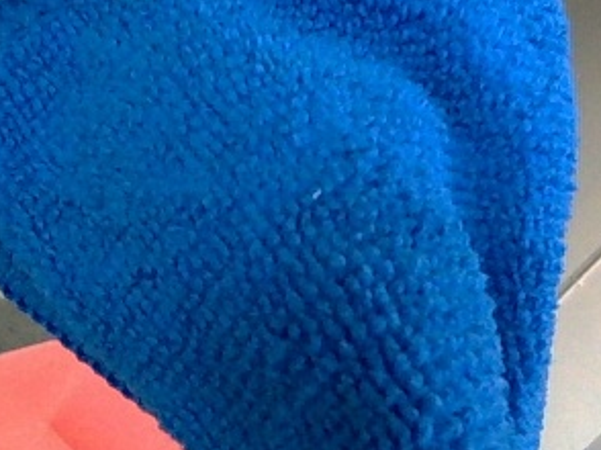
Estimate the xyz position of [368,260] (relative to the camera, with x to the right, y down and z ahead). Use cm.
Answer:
(0.6, 0.3, 7.5)

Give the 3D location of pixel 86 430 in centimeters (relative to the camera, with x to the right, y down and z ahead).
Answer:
(-17.4, 16.7, 65.4)

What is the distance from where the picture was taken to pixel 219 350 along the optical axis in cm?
7.7

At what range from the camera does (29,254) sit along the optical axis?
87 millimetres

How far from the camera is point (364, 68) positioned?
0.330 feet

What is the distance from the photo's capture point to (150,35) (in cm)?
9.5

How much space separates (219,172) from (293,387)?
26 mm

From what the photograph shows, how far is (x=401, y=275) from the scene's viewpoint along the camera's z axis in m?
0.074

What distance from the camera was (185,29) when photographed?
0.312ft

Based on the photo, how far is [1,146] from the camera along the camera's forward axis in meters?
0.092

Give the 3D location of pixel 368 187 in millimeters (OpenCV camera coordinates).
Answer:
(7, -4, 83)

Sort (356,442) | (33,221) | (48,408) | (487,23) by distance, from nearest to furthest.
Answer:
(356,442) → (33,221) → (487,23) → (48,408)

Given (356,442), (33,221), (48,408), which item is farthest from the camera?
(48,408)

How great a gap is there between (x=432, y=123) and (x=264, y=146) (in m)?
0.024

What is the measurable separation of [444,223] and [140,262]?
0.031 meters

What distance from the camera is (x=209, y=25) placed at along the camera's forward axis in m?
0.096

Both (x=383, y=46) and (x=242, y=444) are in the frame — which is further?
(x=383, y=46)

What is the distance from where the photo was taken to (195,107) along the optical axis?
0.091 meters

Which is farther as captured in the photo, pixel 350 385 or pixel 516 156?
pixel 516 156

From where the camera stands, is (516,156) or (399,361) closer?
(399,361)

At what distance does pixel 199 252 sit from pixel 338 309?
0.017 m
